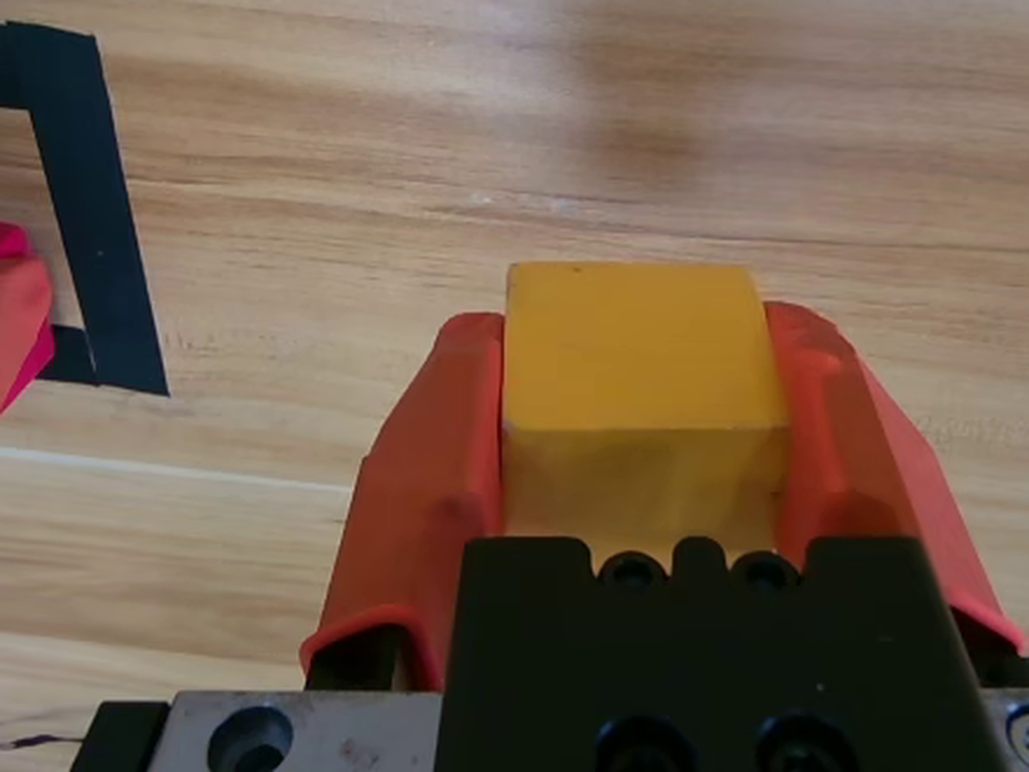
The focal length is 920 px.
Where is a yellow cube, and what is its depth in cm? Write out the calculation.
Position in the image: (645, 406)
Opposite edges: (502, 413), (785, 413)
Apparent size = 785 - 502 = 283 px
True size: about 3.8 cm
Depth = focal length * true size / apparent size = 920 * 3.8 / 283 = 12.4 cm
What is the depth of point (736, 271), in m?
0.144
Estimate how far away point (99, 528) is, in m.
0.285
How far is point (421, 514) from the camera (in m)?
0.099
